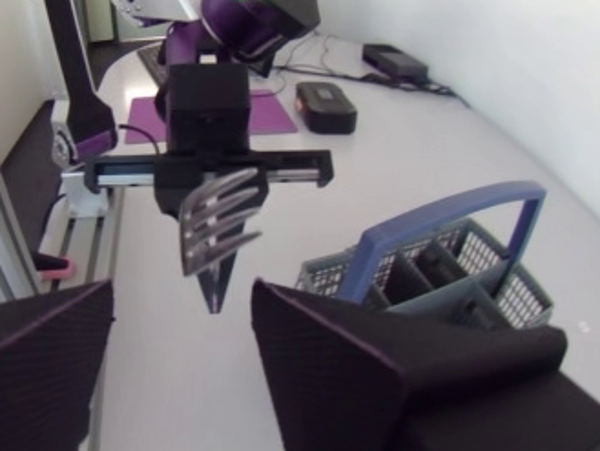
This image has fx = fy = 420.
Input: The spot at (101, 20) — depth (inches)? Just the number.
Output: 146
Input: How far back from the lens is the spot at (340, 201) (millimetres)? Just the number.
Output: 659
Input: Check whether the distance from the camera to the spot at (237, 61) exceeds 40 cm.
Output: no
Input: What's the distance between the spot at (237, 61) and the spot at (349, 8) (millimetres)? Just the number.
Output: 1663
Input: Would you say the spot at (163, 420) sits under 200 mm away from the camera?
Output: no
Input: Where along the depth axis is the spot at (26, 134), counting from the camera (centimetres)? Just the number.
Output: 214
